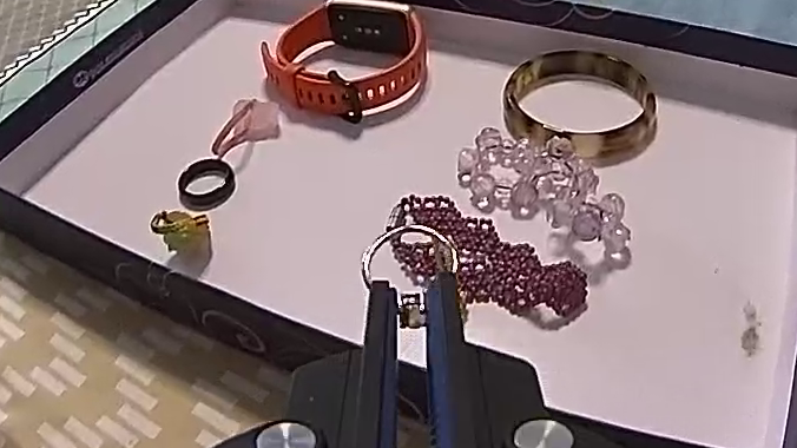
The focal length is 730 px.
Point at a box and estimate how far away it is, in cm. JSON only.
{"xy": [725, 199], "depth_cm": 24.2}
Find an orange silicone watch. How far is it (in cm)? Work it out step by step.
Location: (338, 24)
Edges: (276, 90), (423, 26)
Apparent size = sqrt((423 - 276)**2 + (90 - 26)**2) = 160 px
Physical size ~ 7.0 cm
Distance from the camera = focal length * physical size / apparent size = 730 * 7.0 / 160 = 31.9 cm
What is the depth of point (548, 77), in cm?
30.8
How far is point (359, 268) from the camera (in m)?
0.23
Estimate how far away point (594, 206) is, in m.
0.24
